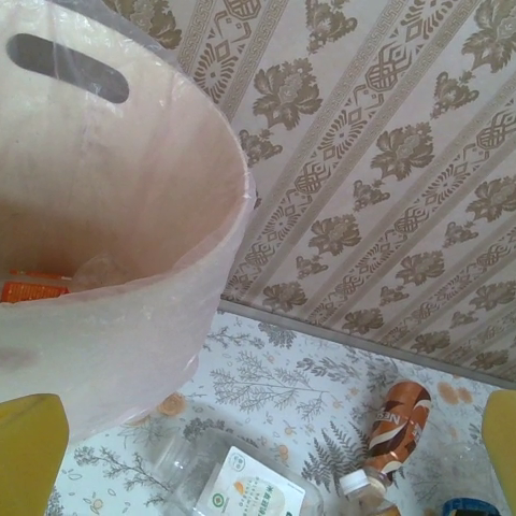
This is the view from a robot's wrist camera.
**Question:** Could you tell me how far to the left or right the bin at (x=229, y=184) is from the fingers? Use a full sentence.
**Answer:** The off-center distance of the bin at (x=229, y=184) from the gripper centerline is 27 millimeters to the left.

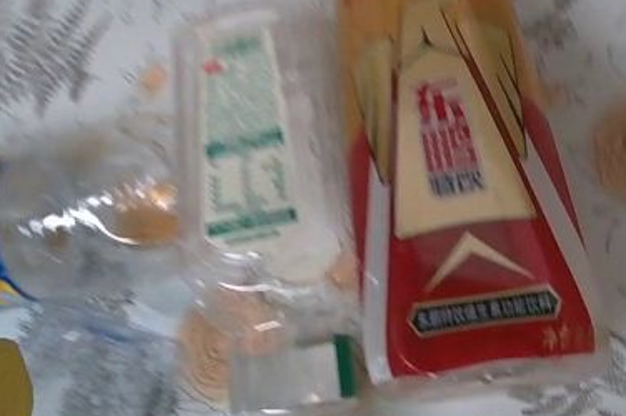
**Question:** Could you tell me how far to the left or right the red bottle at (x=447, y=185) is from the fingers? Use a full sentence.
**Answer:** The off-center distance of the red bottle at (x=447, y=185) from the gripper centerline is 28 millimeters to the right.

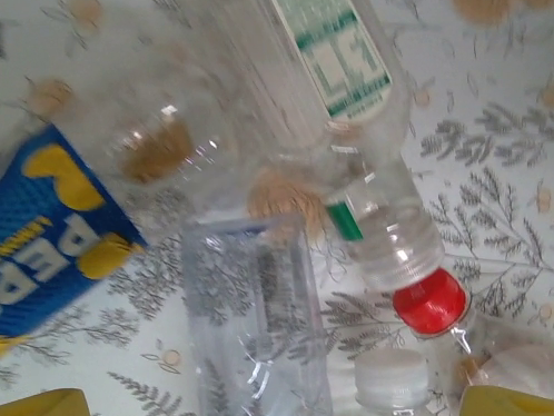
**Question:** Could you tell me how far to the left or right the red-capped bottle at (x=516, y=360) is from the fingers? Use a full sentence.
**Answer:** The off-center distance of the red-capped bottle at (x=516, y=360) from the gripper centerline is 125 millimeters to the right.

